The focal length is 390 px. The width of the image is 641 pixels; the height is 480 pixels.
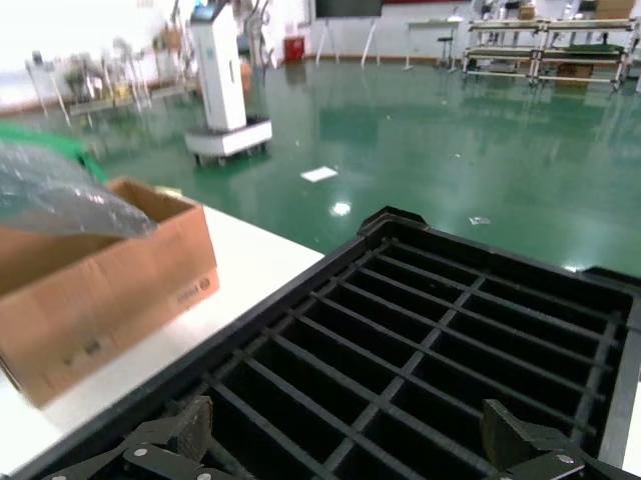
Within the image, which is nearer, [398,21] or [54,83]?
[54,83]

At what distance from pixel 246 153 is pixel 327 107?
1761 mm

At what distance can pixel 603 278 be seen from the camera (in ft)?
1.405

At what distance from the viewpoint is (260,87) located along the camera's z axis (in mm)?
6197

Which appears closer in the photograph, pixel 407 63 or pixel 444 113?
pixel 444 113

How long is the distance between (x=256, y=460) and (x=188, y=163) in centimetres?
352.8

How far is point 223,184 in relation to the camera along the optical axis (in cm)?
305.8

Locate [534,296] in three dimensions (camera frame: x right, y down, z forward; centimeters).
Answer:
(24.6, 6.3, 45.4)

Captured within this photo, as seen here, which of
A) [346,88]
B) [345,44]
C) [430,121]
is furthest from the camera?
[345,44]

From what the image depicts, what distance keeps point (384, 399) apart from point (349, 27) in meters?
7.858

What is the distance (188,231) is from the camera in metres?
0.610

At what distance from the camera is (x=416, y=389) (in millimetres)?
358

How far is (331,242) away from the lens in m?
2.270

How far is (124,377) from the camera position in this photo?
1.784ft

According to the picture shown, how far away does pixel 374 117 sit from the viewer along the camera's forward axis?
4.459 m

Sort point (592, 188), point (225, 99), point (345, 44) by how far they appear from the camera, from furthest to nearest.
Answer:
point (345, 44) > point (225, 99) > point (592, 188)

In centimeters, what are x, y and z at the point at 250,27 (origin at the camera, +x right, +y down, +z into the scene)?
(-58.4, -175.4, 317.2)

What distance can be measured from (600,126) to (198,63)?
3.888 meters

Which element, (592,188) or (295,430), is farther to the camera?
(592,188)

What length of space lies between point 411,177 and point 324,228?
97.0 cm

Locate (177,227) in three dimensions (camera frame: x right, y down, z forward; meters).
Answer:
(-0.218, -0.023, 0.591)

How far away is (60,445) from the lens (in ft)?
0.976

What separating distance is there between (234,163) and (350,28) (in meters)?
4.977
